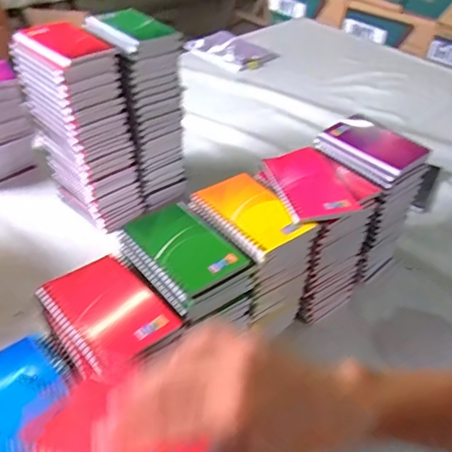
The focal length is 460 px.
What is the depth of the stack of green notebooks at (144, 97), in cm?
76.9
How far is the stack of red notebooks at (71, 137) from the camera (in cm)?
72.5
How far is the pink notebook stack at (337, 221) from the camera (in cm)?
64.6
